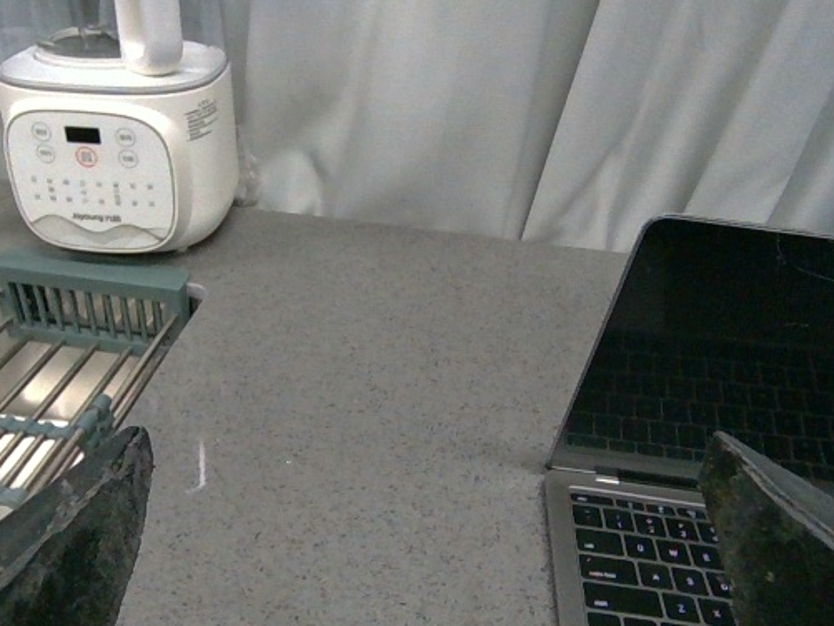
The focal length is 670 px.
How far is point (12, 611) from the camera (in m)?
0.065
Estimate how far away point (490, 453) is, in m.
0.459
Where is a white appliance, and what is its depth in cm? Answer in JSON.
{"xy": [120, 137], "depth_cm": 56.2}
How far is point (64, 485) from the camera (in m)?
0.080
